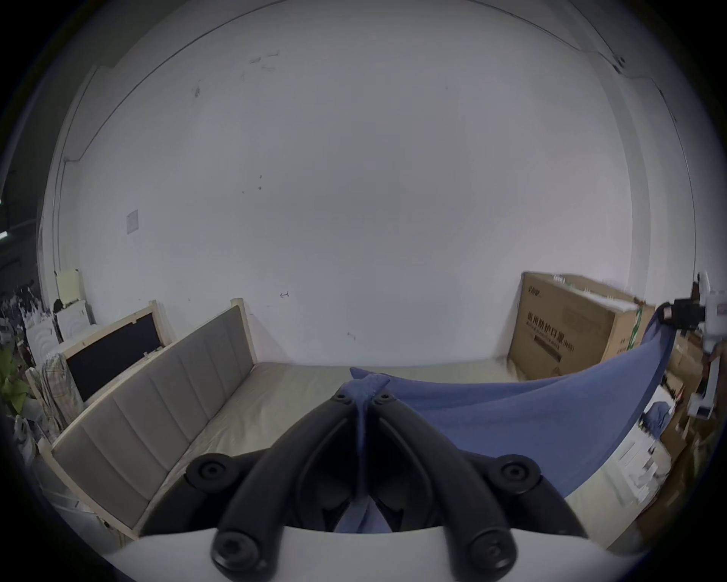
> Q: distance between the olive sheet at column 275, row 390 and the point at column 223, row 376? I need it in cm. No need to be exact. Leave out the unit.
26
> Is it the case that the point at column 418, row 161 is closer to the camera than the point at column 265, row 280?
Yes.
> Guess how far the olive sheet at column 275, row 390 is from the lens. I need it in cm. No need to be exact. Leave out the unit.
90
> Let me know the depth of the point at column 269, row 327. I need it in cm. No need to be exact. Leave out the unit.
111
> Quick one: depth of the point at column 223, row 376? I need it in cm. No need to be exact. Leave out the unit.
81
